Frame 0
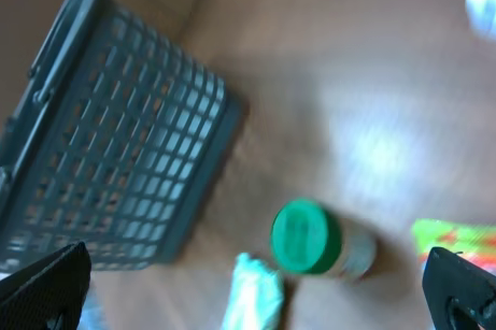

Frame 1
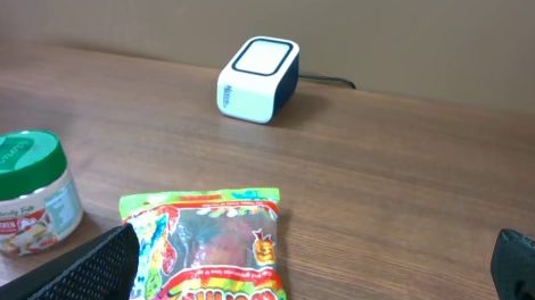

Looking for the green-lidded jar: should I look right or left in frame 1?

Left

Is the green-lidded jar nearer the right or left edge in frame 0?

Right

